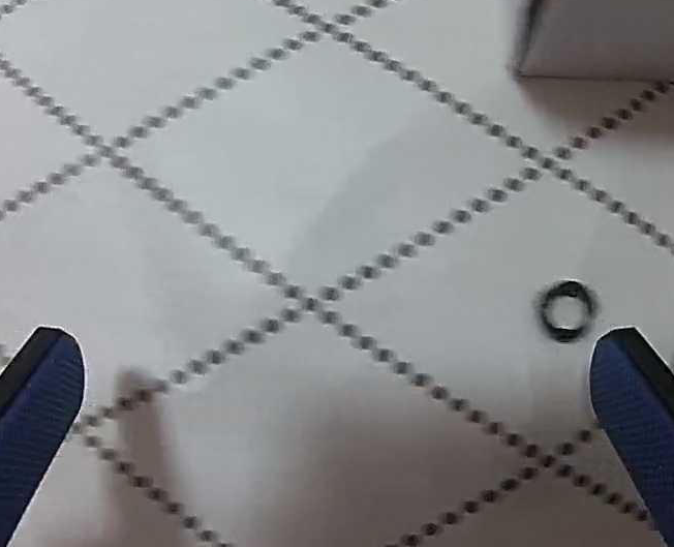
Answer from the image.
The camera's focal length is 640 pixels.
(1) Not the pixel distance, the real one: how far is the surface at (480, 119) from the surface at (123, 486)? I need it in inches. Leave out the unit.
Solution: 4.7
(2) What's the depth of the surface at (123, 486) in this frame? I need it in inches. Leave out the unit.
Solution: 5.4
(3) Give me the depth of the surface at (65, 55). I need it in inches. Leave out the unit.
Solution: 6.0
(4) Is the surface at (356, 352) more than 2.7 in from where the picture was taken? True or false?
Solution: true
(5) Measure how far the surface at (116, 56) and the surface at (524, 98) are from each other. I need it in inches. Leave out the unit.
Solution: 4.1
